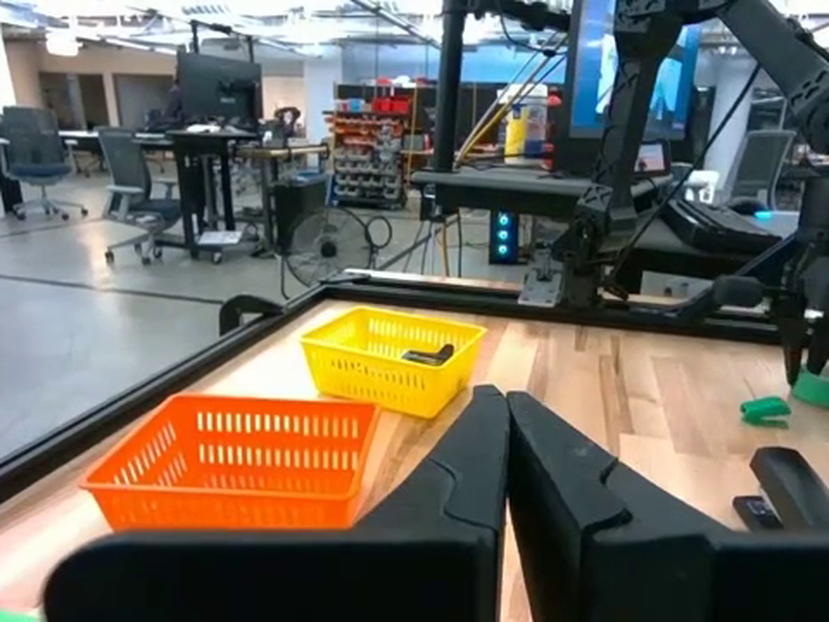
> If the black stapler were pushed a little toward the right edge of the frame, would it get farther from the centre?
yes
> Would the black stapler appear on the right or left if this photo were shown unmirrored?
right
